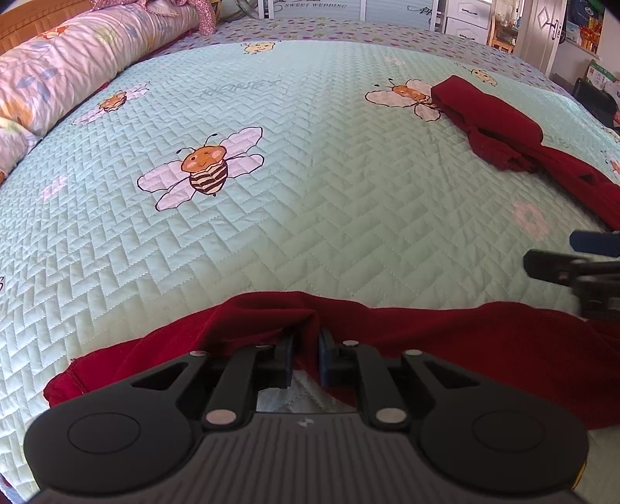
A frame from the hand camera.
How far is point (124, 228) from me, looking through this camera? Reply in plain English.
The depth at point (124, 228) is 219 millimetres.

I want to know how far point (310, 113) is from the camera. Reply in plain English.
Along the camera's viewing axis, point (310, 113) is 319 millimetres out.

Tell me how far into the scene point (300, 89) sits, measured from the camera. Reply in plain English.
The estimated depth of point (300, 89) from the camera is 370 millimetres.

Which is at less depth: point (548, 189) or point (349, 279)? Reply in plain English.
Of point (548, 189) and point (349, 279), the lower depth value goes to point (349, 279).

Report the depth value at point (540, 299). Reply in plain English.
Point (540, 299) is at a depth of 168 millimetres.

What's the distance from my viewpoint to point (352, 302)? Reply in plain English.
Point (352, 302) appears at a camera distance of 154 millimetres.

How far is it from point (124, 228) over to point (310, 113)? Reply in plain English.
As the crow flies, point (124, 228) to point (310, 113) is 246 millimetres.

